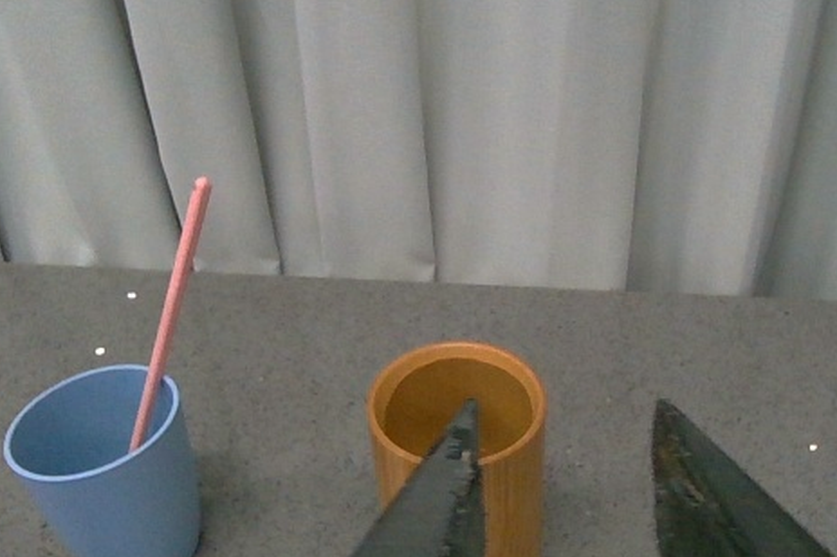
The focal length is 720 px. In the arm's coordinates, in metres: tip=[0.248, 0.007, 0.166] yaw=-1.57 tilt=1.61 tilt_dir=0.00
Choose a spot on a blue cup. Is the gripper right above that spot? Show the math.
Blue cup: pixel (103, 478)
Going straight down, the gripper lands: below the image
Error right in the image ≈ -0.194 m
Error up in the image ≈ 0.167 m
Image right, in the arm's axes = (cos(yaw), sin(yaw)) = (cos(-1.57), sin(-1.57)) = (0.001, -1.000)
Image up, in the arm's axes = (-sin(yaw), cos(yaw)) = (1.000, 0.001)
Move = error right × image right + error up × image up = -0.194 × (0.001, -1.000) + 0.167 × (1.000, 0.001) = (0.167, 0.194) m
Goal = tip + move = (0.248, 0.007) + (0.167, 0.194) = (0.415, 0.201) m
Distance to move = √(0.167² + 0.194²) = 0.256 m
Lined up (within 0.02 m)? 0.256 ≥ 0.02, so no
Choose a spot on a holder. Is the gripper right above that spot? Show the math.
Holder: pixel (502, 509)
Going straight down, the gripper lands: below the image
Error right in the image ≈ -0.008 m
Error up in the image ≈ 0.150 m
Image right, in the arm's axes = (cos(yaw), sin(yaw)) = (cos(-1.57), sin(-1.57)) = (0.001, -1.000)
Image up, in the arm's axes = (-sin(yaw), cos(yaw)) = (1.000, 0.001)
Move = error right × image right + error up × image up = -0.008 × (0.001, -1.000) + 0.150 × (1.000, 0.001) = (0.150, 0.008) m
Goal = tip + move = (0.248, 0.007) + (0.150, 0.008) = (0.398, 0.015) m
Distance to move = √(0.150² + 0.008²) = 0.150 m
Lined up (within 0.02 m)? 0.150 ≥ 0.02, so no
